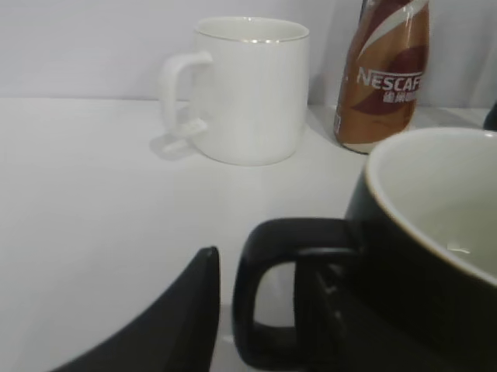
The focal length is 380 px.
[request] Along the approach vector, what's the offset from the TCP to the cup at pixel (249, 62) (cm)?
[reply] 14.2
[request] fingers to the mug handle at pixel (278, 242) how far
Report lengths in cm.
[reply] 2.6
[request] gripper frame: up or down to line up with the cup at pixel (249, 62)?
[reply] up
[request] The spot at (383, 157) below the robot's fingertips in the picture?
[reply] no
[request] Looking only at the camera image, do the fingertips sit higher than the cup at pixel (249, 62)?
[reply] no
